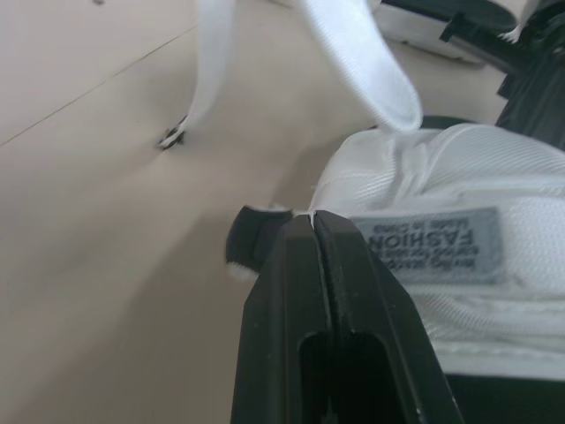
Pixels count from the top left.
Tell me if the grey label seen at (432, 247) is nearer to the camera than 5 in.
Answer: Yes
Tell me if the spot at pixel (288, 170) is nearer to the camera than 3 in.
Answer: No
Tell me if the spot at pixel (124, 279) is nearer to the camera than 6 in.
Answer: Yes
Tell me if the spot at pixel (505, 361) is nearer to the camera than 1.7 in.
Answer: No
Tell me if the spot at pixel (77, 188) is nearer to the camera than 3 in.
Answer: No
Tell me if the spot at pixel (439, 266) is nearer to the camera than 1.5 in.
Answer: No
